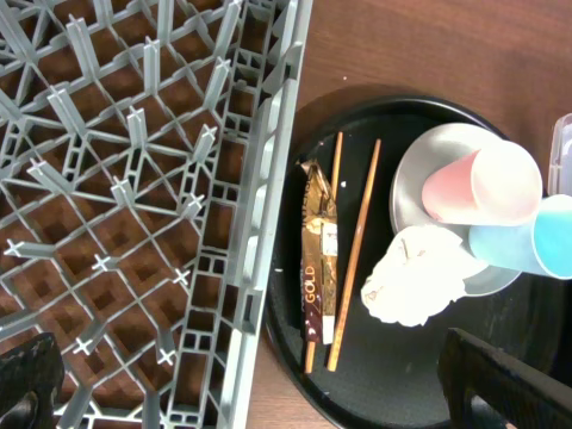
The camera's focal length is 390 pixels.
### In the left-right direction, how far is the plate at (452,141) from the fingers? Answer in cm.
Right by 21.6 cm

### Which way to the small pale blue cup at (545,248) from the tool tip, left or right?
Right

### how much distance between gripper fingers and the pink cup at (482,191)
Answer in cm.
31.9 cm

### left or right of the gripper, the white tissue at (412,285)?
Right

### How far is the plate at (452,141) beyond where the jaws currently end, along the gripper axis? Answer in cm.
34.2 cm

